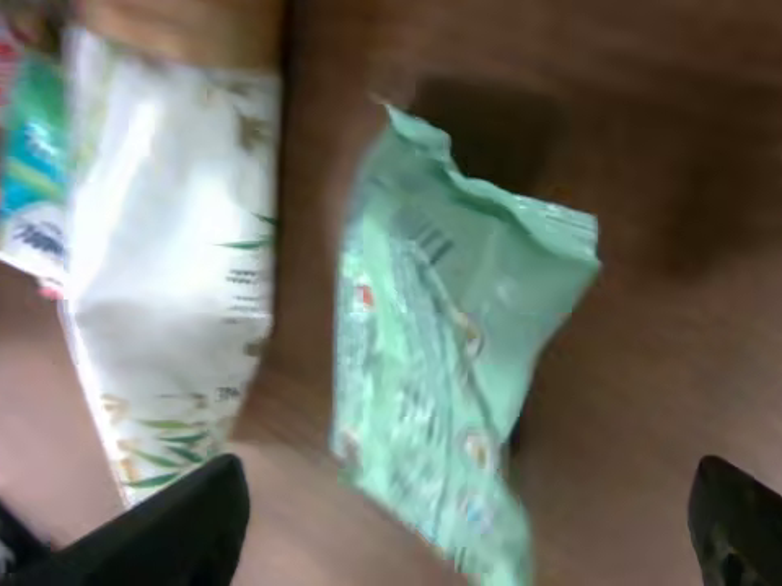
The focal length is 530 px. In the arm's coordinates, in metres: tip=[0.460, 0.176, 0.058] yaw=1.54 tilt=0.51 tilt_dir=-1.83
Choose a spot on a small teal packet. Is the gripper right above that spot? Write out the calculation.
Small teal packet: pixel (470, 261)
Where the gripper would land: (573, 353)
Gap right in the picture ≈ -0.012 m
Gap up in the picture ≈ 0.034 m
Picture right, in the arm's axes = (cos(yaw), sin(yaw)) = (cos(1.54), sin(1.54)) = (0.031, 1.000)
Picture up, in the arm's axes = (-sin(yaw), cos(yaw)) = (-1.000, 0.031)
Move = gap right · picture right + gap up · picture up = -0.012 · (0.031, 1.000) + 0.034 · (-1.000, 0.031) = (-0.034, -0.011) m
Goal = tip + move = (0.460, 0.176) + (-0.034, -0.011) = (0.426, 0.165) m
Length of the move = √((-0.034)² + (-0.011)²) = 0.036 m
Lined up (within 0.02 m)? 0.036 ≥ 0.02, so no
